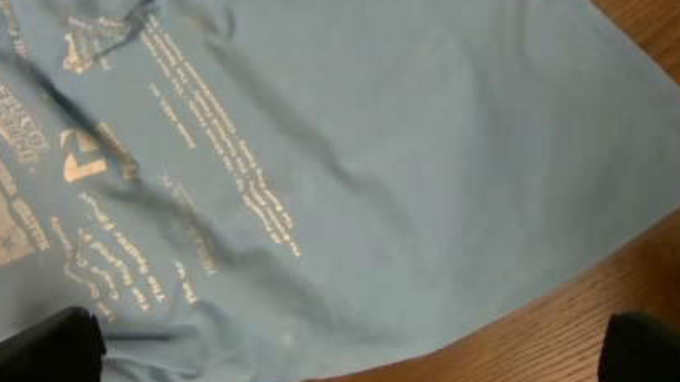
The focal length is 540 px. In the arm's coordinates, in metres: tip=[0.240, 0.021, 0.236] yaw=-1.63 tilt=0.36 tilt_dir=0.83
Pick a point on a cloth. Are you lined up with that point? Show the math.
Cloth: pixel (268, 120)
Going straight down, the gripper lands at: (468, 120)
Gap right in the image ~ -0.134 m
Gap up in the image ~ -0.008 m
Image right, in the arm's axes = (cos(yaw), sin(yaw)) = (cos(-1.63), sin(-1.63)) = (-0.059, -0.998)
Image up, in the arm's axes = (-sin(yaw), cos(yaw)) = (0.998, -0.059)
Move = gap right * image right + gap up * image up = -0.134 * (-0.059, -0.998) + (-0.008) * (0.998, -0.059) = (0.000, 0.134) m
Goal = tip + move = (0.240, 0.021) + (0.000, 0.134) = (0.240, 0.155) m
Distance to move = sqrt(0.000**2 + 0.134**2) = 0.134 m
Lined up (within 0.02 m)? 0.134 >= 0.02, so no
